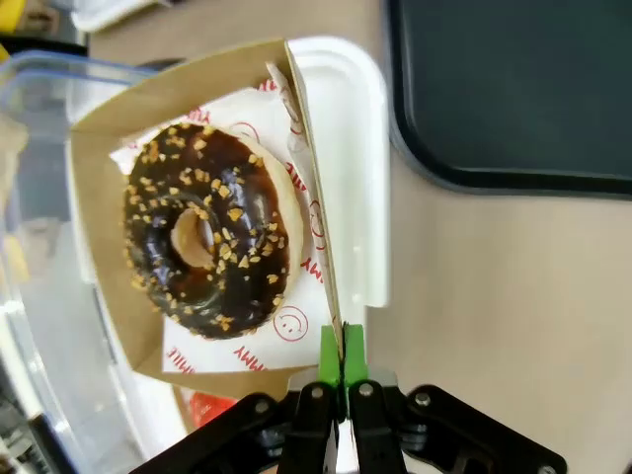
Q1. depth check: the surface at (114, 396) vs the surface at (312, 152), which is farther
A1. The surface at (114, 396) is further away.

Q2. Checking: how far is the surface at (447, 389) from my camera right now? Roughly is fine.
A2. The camera is 264 mm from the surface at (447, 389).

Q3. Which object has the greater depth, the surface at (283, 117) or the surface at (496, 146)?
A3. Farther: the surface at (496, 146)

